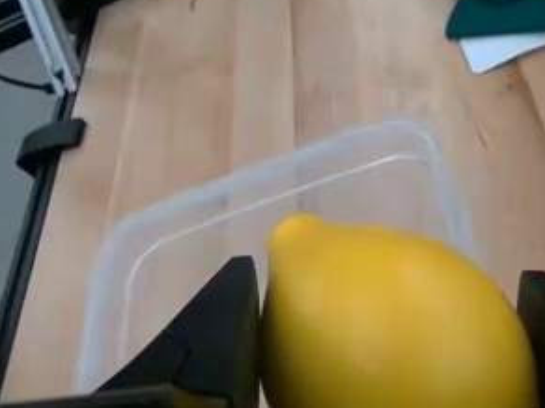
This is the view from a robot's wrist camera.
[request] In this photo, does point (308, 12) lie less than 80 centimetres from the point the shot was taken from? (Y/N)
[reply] Y.
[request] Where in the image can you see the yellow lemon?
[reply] (398, 371)
